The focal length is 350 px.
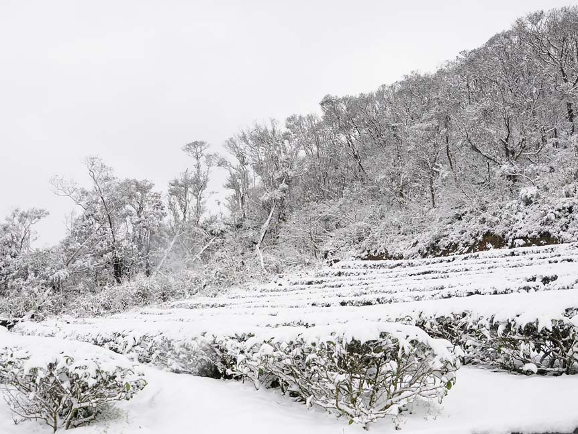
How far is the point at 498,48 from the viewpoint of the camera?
18.9 m

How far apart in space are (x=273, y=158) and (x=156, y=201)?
957cm

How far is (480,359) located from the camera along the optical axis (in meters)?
4.29

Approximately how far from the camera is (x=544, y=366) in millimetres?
3758

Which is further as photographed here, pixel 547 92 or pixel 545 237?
pixel 547 92

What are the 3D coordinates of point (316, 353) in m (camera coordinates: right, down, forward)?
(0.26, 1.30, 3.36)

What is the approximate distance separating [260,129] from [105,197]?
12.8 metres

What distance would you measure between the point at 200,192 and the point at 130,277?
8.57 meters

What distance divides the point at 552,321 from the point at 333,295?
760cm

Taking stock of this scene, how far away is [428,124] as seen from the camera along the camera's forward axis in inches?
696

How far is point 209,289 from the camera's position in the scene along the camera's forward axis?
16855mm

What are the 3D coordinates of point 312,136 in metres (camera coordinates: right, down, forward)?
(1.82, -6.41, 27.94)

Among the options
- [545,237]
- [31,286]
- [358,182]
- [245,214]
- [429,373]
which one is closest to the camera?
[429,373]

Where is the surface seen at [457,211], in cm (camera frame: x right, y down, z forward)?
(771, -27, 1665)

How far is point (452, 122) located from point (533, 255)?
9.46 meters

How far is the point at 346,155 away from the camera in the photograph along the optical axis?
2564 centimetres

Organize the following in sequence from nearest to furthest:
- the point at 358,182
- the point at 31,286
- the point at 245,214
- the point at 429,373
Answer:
1. the point at 429,373
2. the point at 31,286
3. the point at 358,182
4. the point at 245,214

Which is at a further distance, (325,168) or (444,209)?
(325,168)

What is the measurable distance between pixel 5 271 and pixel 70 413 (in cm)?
2198

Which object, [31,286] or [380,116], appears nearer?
[31,286]

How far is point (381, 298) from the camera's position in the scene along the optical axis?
903cm

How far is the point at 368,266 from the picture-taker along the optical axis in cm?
1627

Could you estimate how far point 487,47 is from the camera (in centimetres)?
1945
